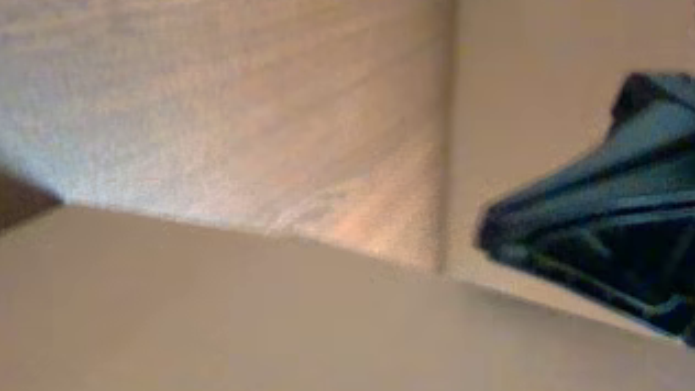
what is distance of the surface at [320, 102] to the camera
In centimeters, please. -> roughly 49.9 centimeters
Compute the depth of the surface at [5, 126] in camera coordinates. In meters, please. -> roughly 0.246 meters
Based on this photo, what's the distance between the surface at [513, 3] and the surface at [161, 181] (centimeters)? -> roughly 54.4 centimeters
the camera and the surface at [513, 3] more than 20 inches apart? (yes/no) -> yes
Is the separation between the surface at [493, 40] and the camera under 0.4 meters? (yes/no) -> no
